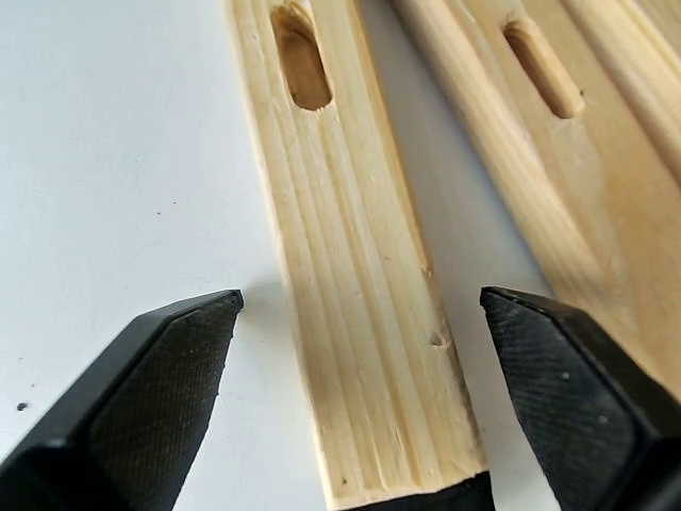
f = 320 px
Range to the slotted leg near (351, 213)? Use a full sentence. From where the picture was taken, the slotted leg near (351, 213) is about 9.4 cm away.
From the viewpoint of this shot, is the point at (173, 312) under 3.4 cm away? (Y/N) N
depth of the point at (563, 362)
Use a full sentence. By my estimate, the point at (563, 362) is 6.3 cm from the camera.
Could you tell me how far apart the point at (176, 200) and the point at (321, 180) really are? Use a full sentence. Taking depth into account, the point at (176, 200) and the point at (321, 180) are 5.4 cm apart.
Quick sanity check: the point at (331, 336) more than 7 cm out from the camera? (Y/N) Y
Estimate the distance from the camera to the point at (647, 147). Use a full sentence. The point at (647, 147) sits 10.4 cm from the camera.
Where along the depth axis is the point at (331, 130), counting from the camera? Use a full sentence. The z-distance from the camera to the point at (331, 130) is 9.8 cm.
Tell me if the point at (321, 180) is nearer to the camera than 20 cm. (Y/N) Y
